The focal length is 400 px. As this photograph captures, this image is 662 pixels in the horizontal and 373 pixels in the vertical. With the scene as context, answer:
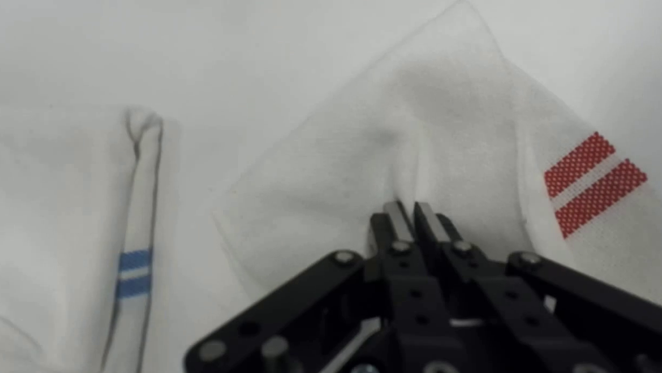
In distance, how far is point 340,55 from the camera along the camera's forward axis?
20.9 centimetres

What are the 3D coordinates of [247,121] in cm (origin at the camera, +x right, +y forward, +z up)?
(-4.7, 22.5, 3.7)

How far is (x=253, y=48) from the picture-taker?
0.228m

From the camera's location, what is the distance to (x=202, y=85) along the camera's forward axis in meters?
0.238

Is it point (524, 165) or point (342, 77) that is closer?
point (524, 165)

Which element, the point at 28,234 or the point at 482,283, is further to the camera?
the point at 28,234

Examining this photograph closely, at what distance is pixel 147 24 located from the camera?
25.7cm

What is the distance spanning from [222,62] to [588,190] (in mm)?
200

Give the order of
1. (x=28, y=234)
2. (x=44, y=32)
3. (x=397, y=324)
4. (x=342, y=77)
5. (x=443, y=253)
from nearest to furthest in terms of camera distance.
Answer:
(x=397, y=324), (x=443, y=253), (x=342, y=77), (x=28, y=234), (x=44, y=32)

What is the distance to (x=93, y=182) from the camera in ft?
0.771

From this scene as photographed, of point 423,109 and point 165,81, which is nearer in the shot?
point 423,109

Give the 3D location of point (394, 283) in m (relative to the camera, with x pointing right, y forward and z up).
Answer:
(0.017, 0.103, -0.025)

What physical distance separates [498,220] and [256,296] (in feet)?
0.406

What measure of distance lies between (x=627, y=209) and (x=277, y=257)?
0.492ft

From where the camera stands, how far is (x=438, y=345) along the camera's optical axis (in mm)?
78

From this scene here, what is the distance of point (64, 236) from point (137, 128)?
76mm

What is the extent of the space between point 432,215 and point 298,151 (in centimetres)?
6.8

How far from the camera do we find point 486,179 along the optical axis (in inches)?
6.62

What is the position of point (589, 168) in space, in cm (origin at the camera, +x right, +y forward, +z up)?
(10.6, 16.2, 0.7)

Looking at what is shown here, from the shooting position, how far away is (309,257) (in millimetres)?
185

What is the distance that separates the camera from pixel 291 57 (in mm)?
219

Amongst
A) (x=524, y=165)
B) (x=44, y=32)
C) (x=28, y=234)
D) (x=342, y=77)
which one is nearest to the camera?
(x=524, y=165)
